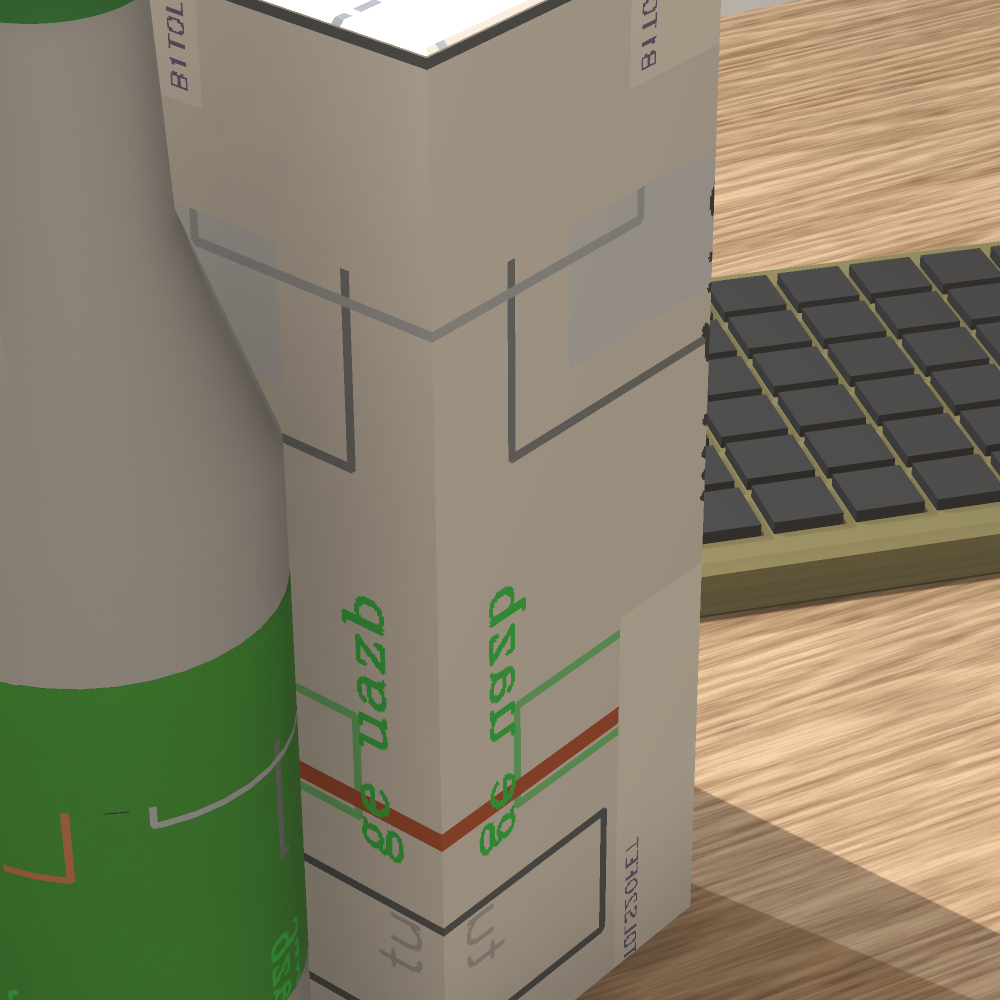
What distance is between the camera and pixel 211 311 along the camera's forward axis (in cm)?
45.7

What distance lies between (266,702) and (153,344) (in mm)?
65

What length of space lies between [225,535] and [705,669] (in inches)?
8.83

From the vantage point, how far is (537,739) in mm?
530

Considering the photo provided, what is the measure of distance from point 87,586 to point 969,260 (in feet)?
1.269

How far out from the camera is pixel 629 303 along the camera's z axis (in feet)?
1.662

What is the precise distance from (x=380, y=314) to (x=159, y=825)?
8.5 centimetres

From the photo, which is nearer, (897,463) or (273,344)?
(273,344)

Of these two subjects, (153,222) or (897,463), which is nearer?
(153,222)

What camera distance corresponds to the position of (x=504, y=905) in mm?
541

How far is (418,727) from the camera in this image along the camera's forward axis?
20.05 inches

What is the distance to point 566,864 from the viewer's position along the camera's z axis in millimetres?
553

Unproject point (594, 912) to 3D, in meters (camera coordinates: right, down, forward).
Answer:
(0.017, 0.075, 0.566)

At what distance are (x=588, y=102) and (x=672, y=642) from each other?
0.117 meters

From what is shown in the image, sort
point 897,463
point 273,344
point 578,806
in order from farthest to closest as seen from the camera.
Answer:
point 897,463 → point 578,806 → point 273,344

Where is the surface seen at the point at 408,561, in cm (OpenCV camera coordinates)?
(-1.4, 1.0, 49.3)

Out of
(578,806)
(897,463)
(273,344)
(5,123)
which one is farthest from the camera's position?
(897,463)

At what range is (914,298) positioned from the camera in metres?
0.768

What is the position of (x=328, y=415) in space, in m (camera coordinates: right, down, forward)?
(-0.027, -0.013, 0.491)

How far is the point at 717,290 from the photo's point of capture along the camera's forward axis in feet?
2.534

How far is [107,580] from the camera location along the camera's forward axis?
1.475ft

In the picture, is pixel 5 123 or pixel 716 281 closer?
pixel 5 123

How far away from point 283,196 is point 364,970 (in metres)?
0.148
